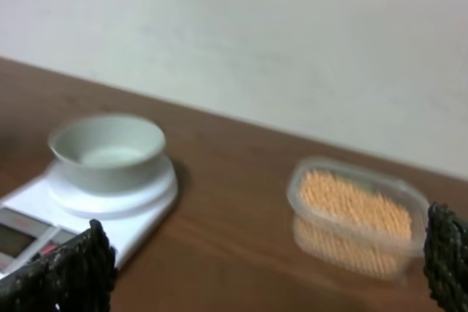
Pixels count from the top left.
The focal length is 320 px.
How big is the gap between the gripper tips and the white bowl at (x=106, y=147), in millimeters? 377 mm.
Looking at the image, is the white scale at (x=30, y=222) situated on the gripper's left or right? Left.
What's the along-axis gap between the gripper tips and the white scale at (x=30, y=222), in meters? 0.179 m.
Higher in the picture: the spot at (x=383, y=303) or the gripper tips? The gripper tips.
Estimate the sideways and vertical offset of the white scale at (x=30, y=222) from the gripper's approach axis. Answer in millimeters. 232 mm left, 142 mm down.
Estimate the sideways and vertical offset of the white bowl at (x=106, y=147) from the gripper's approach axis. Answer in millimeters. 201 mm left, 116 mm down.
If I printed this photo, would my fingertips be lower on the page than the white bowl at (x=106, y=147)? Yes.
